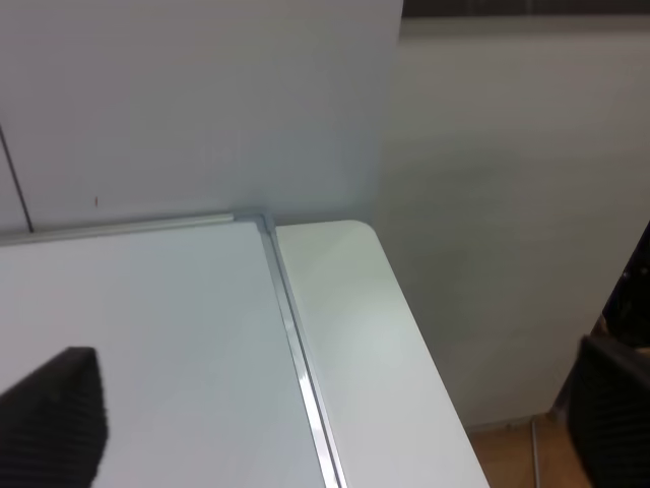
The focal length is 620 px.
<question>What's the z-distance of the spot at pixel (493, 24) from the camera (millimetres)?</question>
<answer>686 millimetres.</answer>
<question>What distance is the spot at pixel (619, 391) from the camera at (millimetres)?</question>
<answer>103 millimetres.</answer>
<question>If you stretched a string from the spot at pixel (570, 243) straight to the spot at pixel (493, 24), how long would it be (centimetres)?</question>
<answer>42.6 centimetres.</answer>
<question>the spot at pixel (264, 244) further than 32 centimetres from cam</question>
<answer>Yep.</answer>
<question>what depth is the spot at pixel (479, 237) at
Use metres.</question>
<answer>0.927 metres.</answer>
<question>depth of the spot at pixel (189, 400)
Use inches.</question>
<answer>21.6 inches.</answer>
